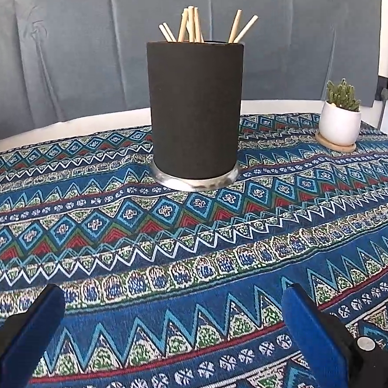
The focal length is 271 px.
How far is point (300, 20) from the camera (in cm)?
48.6
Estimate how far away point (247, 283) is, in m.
0.203
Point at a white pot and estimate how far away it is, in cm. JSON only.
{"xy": [340, 118], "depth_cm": 37.1}
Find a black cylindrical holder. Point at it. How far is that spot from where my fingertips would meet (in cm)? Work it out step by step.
Where the fingertips would meet: pixel (171, 281), depth ≈ 13.1 cm
Black cylindrical holder: pixel (194, 110), depth ≈ 26.0 cm
Forward = object depth − fingertip depth = 26.0 − 13.1 = 12.9 cm
Right of the fingertips ≈ 2.3 cm
Down from the fingertips ≈ -13.7 cm
Total distance = √(forward² + right² + down²) = √(12.9² + 2.3² + (-13.7)²) = 19.0 cm
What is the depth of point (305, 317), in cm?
8.7
